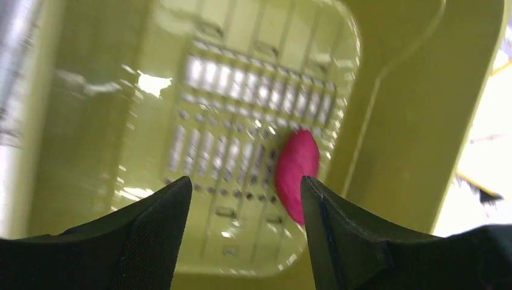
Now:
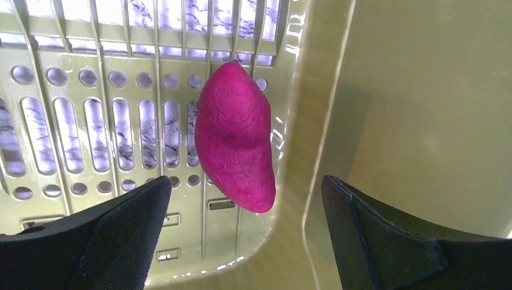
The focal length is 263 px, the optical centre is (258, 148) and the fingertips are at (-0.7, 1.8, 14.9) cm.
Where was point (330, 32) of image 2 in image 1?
[355, 122]
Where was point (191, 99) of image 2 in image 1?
[274, 148]
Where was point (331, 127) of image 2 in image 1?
[354, 173]
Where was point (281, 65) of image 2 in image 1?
[327, 138]
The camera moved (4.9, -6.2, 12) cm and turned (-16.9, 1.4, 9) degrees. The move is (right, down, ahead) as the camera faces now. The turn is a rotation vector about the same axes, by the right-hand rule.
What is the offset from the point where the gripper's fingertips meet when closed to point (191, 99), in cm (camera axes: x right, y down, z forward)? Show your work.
In image 1: (274, 148)
Lens distortion: small
Corrected for the turn = (274, 148) rotated by (16.9, -1.4, -9) degrees = (262, 66)
Shift in x = 262 - 191 = 71 px
Pixels from centre = 262 - 258 = 4 px
Depth = (focal length × move right - pixels from centre × move ahead) / shift = (263 × 4.9 - 4 × 12) / 71 = (1288.7 - 48) / 71 = 1240.7 / 71 = 17.5 cm
Right of the camera = (x - centre x) × depth / focal length = (191 - 258) × 17.5 / 263 = -4.5 cm
Down from the camera = (y - centre y) × depth / focal length = (99 - 148) × 17.5 / 263 = -3.3 cm
From the fingertips = (right, down, depth) - fingertips = (-4.5, -3.3, 17.5) - (-0.7, 1.8, 14.9) = (-3.8, -5.1, 2.6) cm
Between the fingers? no
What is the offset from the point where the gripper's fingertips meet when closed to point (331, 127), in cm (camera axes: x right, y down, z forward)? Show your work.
In image 1: (354, 173)
Lens distortion: small
Corrected for the turn = (354, 173) rotated by (16.9, -1.4, -9) degrees = (346, 80)
Shift in y = 80 - 127 = -47 px
Pixels from centre = 80 - 148 = -68 px
Depth = (focal length × move down - pixels from centre × move ahead) / shift = (263 × (-6.2) - (-68) × 12) / (-47) = (-1630.6 - (-816)) / (-47) = -814.6 / (-47) = 17.3 cm
Right of the camera = (x - centre x) × depth / focal length = (331 - 258) × 17.3 / 263 = 4.8 cm
Down from the camera = (y - centre y) × depth / focal length = (127 - 148) × 17.3 / 263 = -1.4 cm
From the fingertips = (right, down, depth) - fingertips = (4.8, -1.4, 17.3) - (-0.7, 1.8, 14.9) = (5.5, -3.2, 2.4) cm
Between the fingers? no
